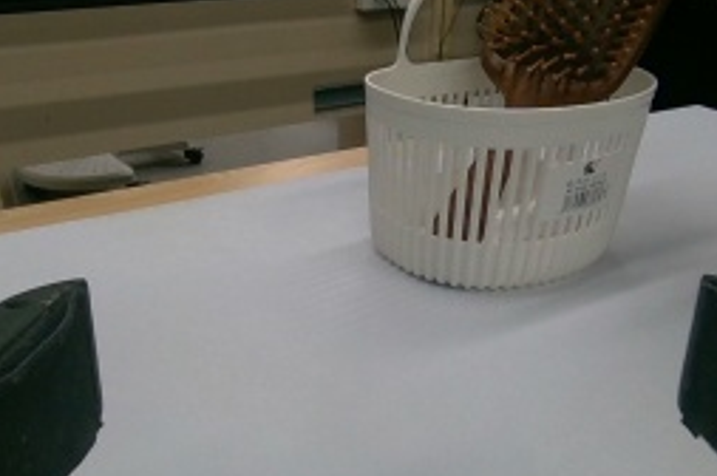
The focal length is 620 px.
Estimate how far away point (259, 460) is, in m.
0.23
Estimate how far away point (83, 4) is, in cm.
100.1
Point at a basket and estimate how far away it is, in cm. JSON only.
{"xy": [497, 179], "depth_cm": 29.9}
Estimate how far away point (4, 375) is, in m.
0.07
